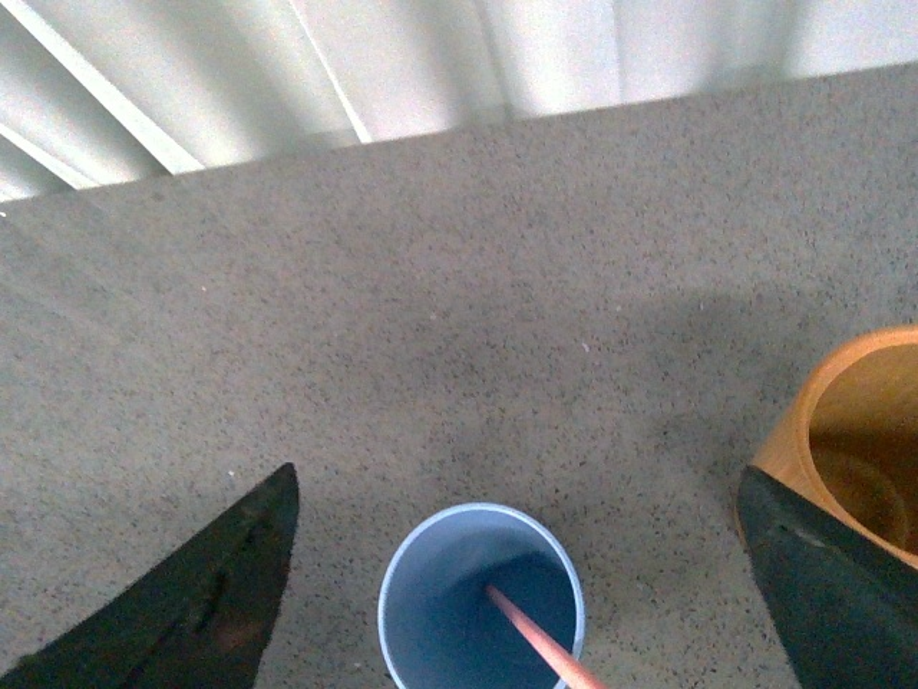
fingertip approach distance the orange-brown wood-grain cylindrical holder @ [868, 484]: 5 inches.
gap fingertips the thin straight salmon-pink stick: 4 inches.
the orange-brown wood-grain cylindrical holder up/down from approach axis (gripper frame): Down by 5 inches.
